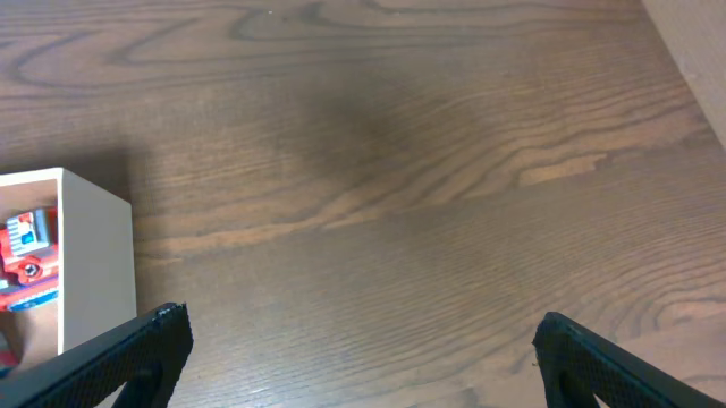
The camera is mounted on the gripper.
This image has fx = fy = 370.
How far left or right of the fingertips is the toy at (28, 236) in inches? Roughly is fine.
=> Left: 10 in
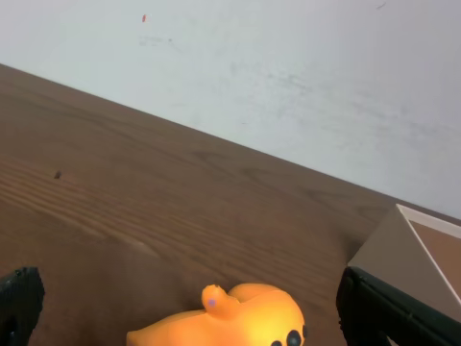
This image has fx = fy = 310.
How far left or right of the fingertips is the yellow toy in inches? Roughly is fine.
=> Right: 2 in
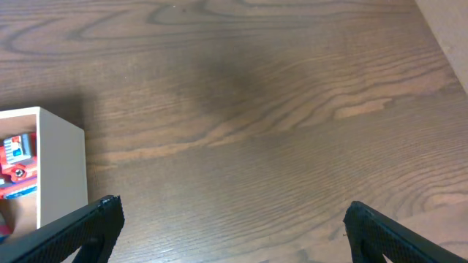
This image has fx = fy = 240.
How far left or right of the fingertips is the toy at (18, 156) in inches? Roughly is fine.
=> Left: 10 in
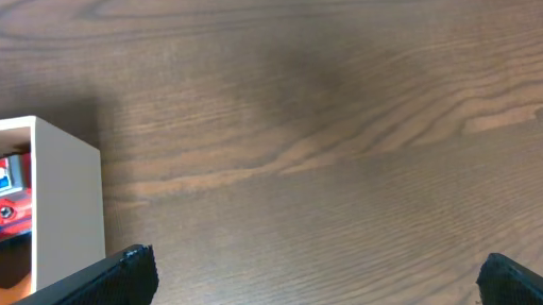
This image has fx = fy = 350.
How far left or right of the fingertips is the toy in inches? Roughly is fine.
=> Left: 10 in
